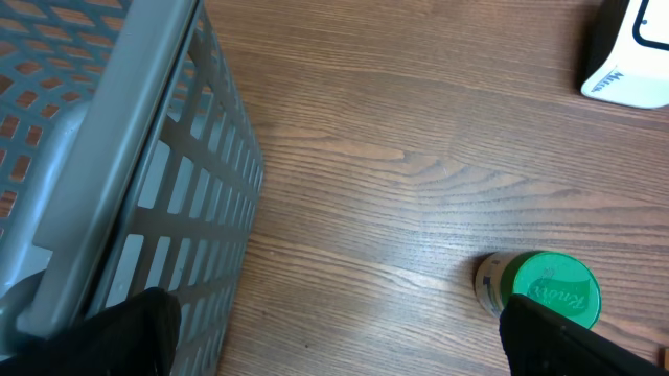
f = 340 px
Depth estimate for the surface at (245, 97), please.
0.388 meters
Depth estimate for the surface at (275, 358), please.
0.334 meters
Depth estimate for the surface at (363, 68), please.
0.388 meters
